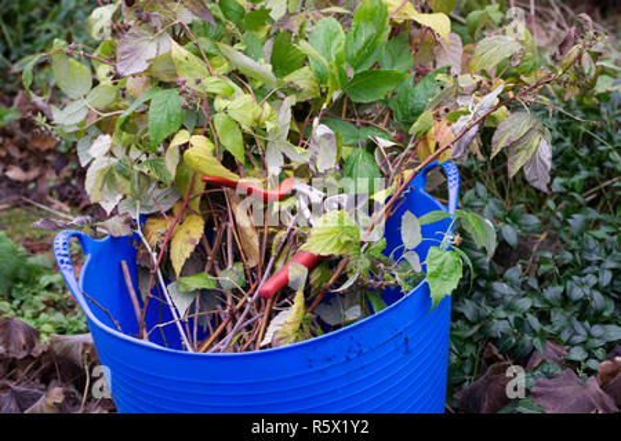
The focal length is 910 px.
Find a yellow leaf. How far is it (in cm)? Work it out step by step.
Position in the image: (185, 241)
Edge pixels: (174, 269), (196, 215)
Size in pixels = √((196 - 174)² + (269 - 215)²) = 58 px
True size ≈ 7.3 cm
Distance = focal length × true size / size in pixels = 910 × 7.3 / 58 = 114.5 cm
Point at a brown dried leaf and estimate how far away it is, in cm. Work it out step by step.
Position in the image: (486, 392)
Edge pixels: (464, 409), (509, 365)
Size in pixels = √((509 - 464)² + (409 - 365)²) = 63 px
True size ≈ 9.1 cm
Distance = focal length × true size / size in pixels = 910 × 9.1 / 63 = 131.4 cm
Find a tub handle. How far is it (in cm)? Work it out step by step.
Position in the image: (68, 262)
Edge pixels: (65, 230), (84, 310)
Size in pixels = √((84 - 65)² + (310 - 230)²) = 82 px
True size ≈ 9.6 cm
Distance = focal length × true size / size in pixels = 910 × 9.6 / 82 = 106.5 cm
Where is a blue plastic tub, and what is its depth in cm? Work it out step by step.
Position in the image: (280, 372)
Edge pixels: (95, 342), (446, 345)
Size in pixels = √((446 - 95)² + (345 - 342)²) = 351 px
True size ≈ 38.5 cm
Distance = focal length × true size / size in pixels = 910 × 38.5 / 351 = 99.8 cm
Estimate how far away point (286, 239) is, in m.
1.13
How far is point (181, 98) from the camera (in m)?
1.09
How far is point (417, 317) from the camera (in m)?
1.03
